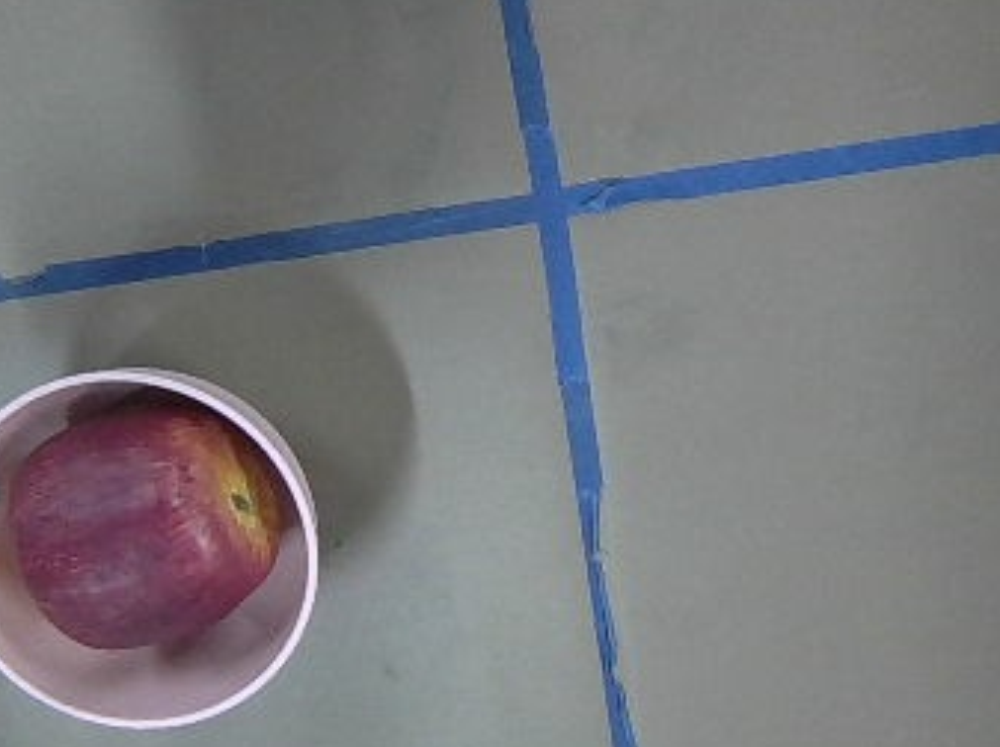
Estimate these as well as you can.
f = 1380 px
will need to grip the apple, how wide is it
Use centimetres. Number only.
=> 8.2
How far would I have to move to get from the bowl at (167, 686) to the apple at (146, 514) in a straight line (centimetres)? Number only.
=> 7.6
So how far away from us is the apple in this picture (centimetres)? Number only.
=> 42.2
